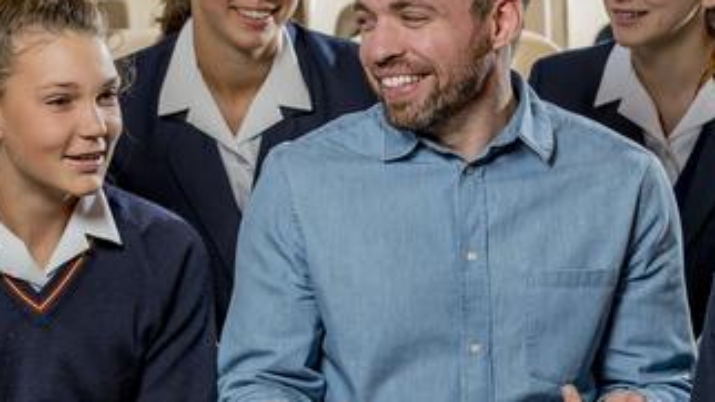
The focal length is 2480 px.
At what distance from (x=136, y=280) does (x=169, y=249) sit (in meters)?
0.06

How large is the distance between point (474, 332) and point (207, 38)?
3.06 feet

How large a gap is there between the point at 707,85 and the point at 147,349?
971 millimetres

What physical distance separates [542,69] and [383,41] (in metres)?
0.88

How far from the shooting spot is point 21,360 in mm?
2898

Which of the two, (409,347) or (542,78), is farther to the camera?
(542,78)

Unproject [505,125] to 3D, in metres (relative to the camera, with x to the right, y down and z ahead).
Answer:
(0.17, -0.09, 2.85)

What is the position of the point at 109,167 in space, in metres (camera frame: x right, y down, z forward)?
(-0.35, -0.05, 3.49)

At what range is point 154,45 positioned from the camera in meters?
3.64

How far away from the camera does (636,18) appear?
3.46 meters

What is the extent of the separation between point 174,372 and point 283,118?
645mm

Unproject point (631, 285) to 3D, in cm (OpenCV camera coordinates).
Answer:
(31, 10, 283)

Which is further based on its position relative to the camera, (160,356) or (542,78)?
(542,78)

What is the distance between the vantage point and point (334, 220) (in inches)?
110

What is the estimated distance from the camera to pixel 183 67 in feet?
11.6

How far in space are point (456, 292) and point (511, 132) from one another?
200 mm

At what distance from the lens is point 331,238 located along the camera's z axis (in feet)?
9.15

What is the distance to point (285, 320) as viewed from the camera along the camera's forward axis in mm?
2794

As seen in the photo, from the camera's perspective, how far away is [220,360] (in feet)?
9.30

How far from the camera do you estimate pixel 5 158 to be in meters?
3.02
